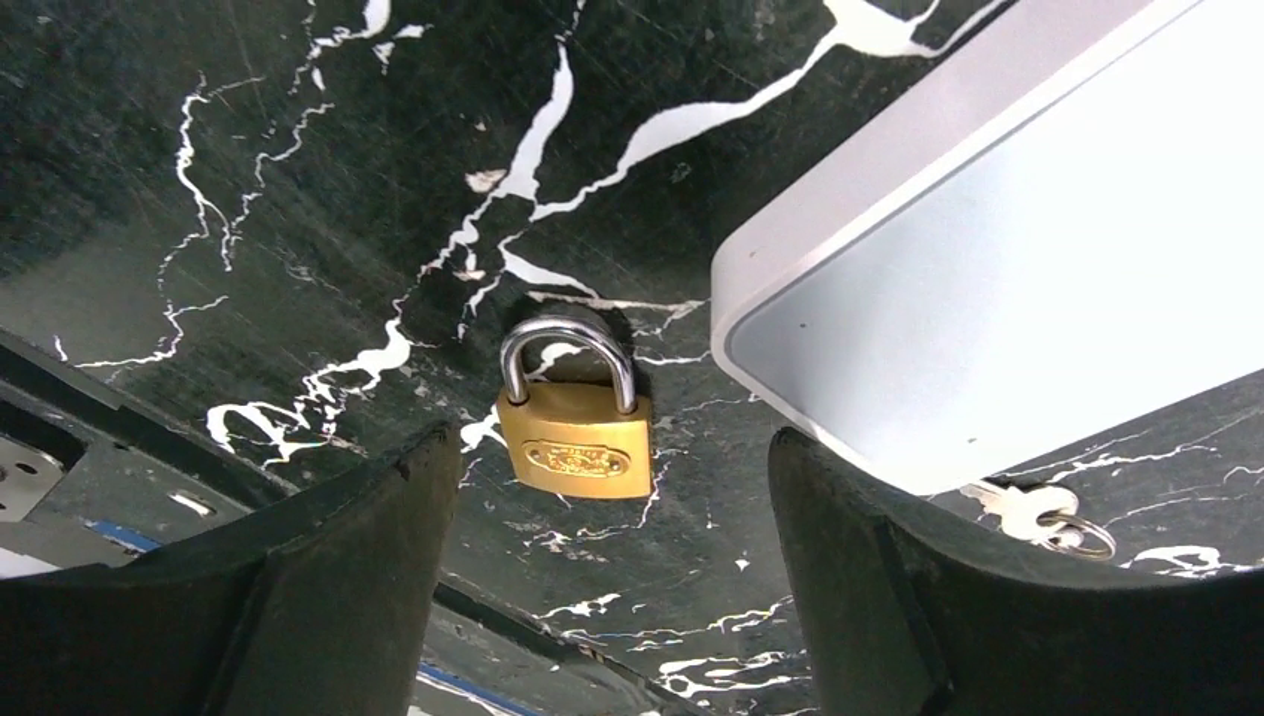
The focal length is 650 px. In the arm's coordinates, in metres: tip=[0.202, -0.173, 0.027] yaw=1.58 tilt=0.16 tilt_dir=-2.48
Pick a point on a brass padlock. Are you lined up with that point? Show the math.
Brass padlock: at (573, 425)
Going straight down, the gripper lands at: (611, 432)
Offset right in the image ~ -0.009 m
Offset up in the image ~ 0.001 m
Image right, in the arm's axes = (cos(yaw), sin(yaw)) = (cos(1.58), sin(1.58)) = (-0.009, 1.000)
Image up, in the arm's axes = (-sin(yaw), cos(yaw)) = (-1.000, -0.009)
Move = offset right * image right + offset up * image up = -0.009 * (-0.009, 1.000) + 0.001 * (-1.000, -0.009) = (-0.001, -0.009) m
Goal = tip + move = (0.202, -0.173) + (-0.001, -0.009) = (0.201, -0.182) m
Distance to move = sqrt((-0.001)**2 + (-0.009)**2) = 0.009 m
Lined up (within 0.02 m)? 0.009 < 0.02, so yes
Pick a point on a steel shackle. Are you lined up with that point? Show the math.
Steel shackle: at (546, 327)
Going straight down, the gripper lands at: (611, 432)
Offset right in the image ~ -0.015 m
Offset up in the image ~ 0.024 m
Image right, in the arm's axes = (cos(yaw), sin(yaw)) = (cos(1.58), sin(1.58)) = (-0.009, 1.000)
Image up, in the arm's axes = (-sin(yaw), cos(yaw)) = (-1.000, -0.009)
Move = offset right * image right + offset up * image up = -0.015 * (-0.009, 1.000) + 0.024 * (-1.000, -0.009) = (-0.024, -0.015) m
Goal = tip + move = (0.202, -0.173) + (-0.024, -0.015) = (0.178, -0.188) m
Distance to move = sqrt((-0.024)**2 + (-0.015)**2) = 0.028 m
Lined up (within 0.02 m)? 0.028 >= 0.02, so no
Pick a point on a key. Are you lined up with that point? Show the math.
Key: at (1015, 506)
Going straight down, the gripper lands at: (611, 432)
Offset right in the image ~ 0.108 m
Offset up in the image ~ -0.028 m
Image right, in the arm's axes = (cos(yaw), sin(yaw)) = (cos(1.58), sin(1.58)) = (-0.009, 1.000)
Image up, in the arm's axes = (-sin(yaw), cos(yaw)) = (-1.000, -0.009)
Move = offset right * image right + offset up * image up = 0.108 * (-0.009, 1.000) + (-0.028) * (-1.000, -0.009) = (0.027, 0.108) m
Goal = tip + move = (0.202, -0.173) + (0.027, 0.108) = (0.229, -0.065) m
Distance to move = sqrt(0.027**2 + 0.108**2) = 0.111 m
Lined up (within 0.02 m)? 0.111 >= 0.02, so no
